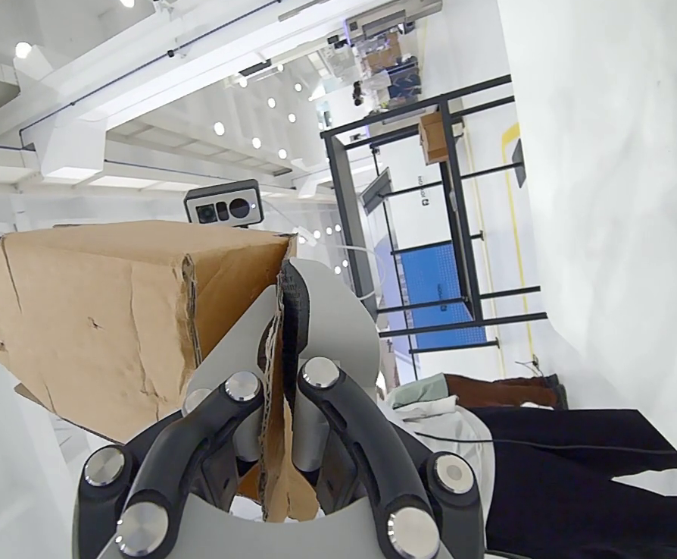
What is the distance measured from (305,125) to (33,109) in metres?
3.584

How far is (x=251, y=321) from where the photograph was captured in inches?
4.21

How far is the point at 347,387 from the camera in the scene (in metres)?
0.084

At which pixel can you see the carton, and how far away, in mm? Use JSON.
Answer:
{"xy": [95, 315], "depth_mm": 114}

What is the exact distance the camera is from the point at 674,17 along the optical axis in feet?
0.643

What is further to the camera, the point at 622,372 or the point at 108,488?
the point at 622,372

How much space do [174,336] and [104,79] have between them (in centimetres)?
388.3

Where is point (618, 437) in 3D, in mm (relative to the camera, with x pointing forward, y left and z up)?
(848, -639, -360)

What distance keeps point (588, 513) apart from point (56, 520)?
3.498 m

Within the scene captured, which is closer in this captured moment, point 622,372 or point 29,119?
point 622,372

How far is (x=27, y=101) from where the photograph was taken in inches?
111.34

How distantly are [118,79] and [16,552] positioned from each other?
3.786 metres

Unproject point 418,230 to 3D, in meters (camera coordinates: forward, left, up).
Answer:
(4.256, -0.892, 0.545)

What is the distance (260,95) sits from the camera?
5.257 m

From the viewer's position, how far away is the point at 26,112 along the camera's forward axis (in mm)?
2831

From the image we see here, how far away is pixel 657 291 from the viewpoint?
0.877 ft

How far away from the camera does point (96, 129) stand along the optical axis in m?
2.995

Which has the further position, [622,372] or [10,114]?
[10,114]
